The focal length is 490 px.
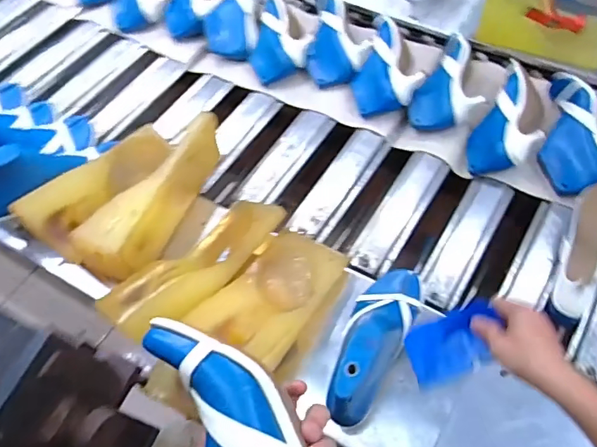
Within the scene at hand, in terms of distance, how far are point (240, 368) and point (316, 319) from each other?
1.401 ft

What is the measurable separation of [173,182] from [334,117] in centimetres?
38.5

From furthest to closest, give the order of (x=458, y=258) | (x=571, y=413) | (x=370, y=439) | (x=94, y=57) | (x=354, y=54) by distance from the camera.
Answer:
(x=94, y=57) → (x=354, y=54) → (x=458, y=258) → (x=370, y=439) → (x=571, y=413)

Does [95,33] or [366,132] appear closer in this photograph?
[366,132]

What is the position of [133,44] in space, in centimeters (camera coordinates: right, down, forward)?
(-38.2, -42.2, 119.7)

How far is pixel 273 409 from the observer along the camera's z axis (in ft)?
1.168

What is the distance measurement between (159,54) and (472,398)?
39.81 inches

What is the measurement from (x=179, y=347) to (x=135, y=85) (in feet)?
2.962

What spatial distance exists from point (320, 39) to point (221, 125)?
0.282m

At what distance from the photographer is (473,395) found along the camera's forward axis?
0.682 meters

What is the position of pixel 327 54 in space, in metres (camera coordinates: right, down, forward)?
(0.066, -0.360, 1.040)

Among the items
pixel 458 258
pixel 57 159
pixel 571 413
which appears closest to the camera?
pixel 571 413

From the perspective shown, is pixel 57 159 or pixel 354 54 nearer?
pixel 57 159

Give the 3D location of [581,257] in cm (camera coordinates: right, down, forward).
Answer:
(45.5, 5.4, 73.8)

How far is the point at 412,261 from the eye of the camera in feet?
3.515

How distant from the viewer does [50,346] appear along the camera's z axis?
479 millimetres

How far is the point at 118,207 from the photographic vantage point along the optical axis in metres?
0.786

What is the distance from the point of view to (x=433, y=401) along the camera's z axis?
27.23 inches

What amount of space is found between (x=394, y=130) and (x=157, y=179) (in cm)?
47.3

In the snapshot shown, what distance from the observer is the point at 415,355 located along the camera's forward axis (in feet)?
1.957

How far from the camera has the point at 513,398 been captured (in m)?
0.672

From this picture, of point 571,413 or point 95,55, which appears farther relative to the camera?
point 95,55

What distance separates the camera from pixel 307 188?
96.4 cm
